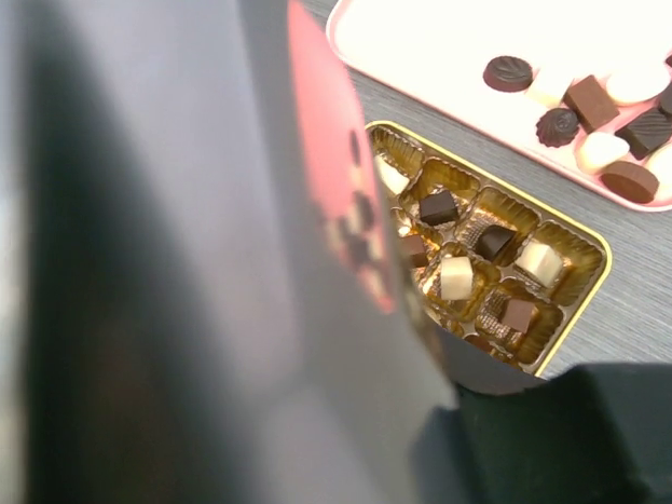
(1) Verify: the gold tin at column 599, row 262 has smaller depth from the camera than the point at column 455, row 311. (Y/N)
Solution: Y
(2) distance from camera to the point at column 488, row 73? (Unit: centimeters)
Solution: 32.3
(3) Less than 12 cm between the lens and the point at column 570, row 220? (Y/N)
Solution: N
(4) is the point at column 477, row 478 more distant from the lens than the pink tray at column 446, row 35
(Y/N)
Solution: N
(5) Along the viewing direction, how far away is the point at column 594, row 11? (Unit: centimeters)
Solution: 31.3
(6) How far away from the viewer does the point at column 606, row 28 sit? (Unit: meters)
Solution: 0.310
